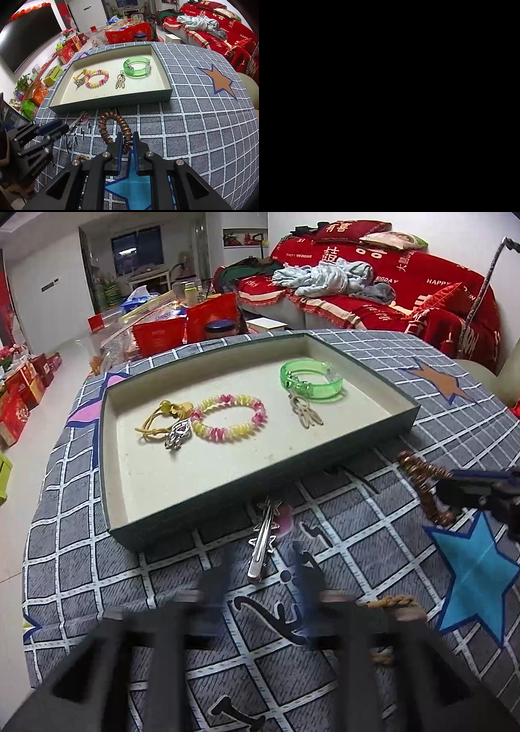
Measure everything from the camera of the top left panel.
**Need depth of pixel (x=193, y=40) from the camera. Roughly is fine. Reply in plain English.**
The camera is separated from pixel (x=193, y=40) by 84 centimetres.

**Find the distance between the silver clip at (x=78, y=121) and the camera. Roughly is fine. Reply in plain English.**
In this image, the depth of the silver clip at (x=78, y=121) is roughly 20 centimetres.

**Estimate how far from the lens pixel (x=160, y=61) is. Roughly is fine. Reply in plain English.**
The picture puts pixel (x=160, y=61) at a depth of 21 centimetres.

**In terms of distance to the camera, which is greater: pixel (x=56, y=144) or pixel (x=58, y=176)? Reply in plain English.**
Given pixel (x=56, y=144) and pixel (x=58, y=176), the farther one from the lens is pixel (x=56, y=144).

**Give the depth of pixel (x=57, y=141) relative to the camera. Roughly is fine. Reply in plain English.**
Measured from the camera, pixel (x=57, y=141) is 18 centimetres away.

**Depth order question: does pixel (x=141, y=71) come after pixel (x=124, y=50) going away from the camera?**
no

